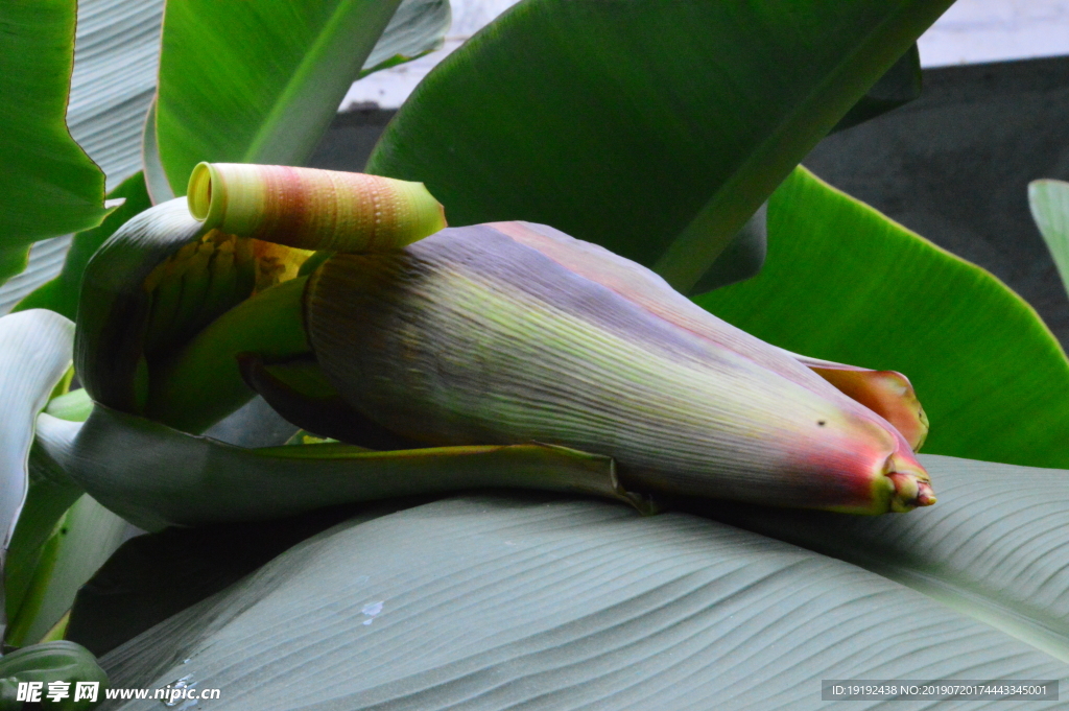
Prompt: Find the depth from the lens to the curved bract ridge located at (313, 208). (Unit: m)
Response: About 0.43 m.

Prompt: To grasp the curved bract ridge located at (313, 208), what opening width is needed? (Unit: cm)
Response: About 3 cm.

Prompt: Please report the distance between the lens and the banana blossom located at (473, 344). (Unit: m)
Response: About 0.43 m.

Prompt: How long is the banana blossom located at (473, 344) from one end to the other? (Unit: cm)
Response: About 31 cm.

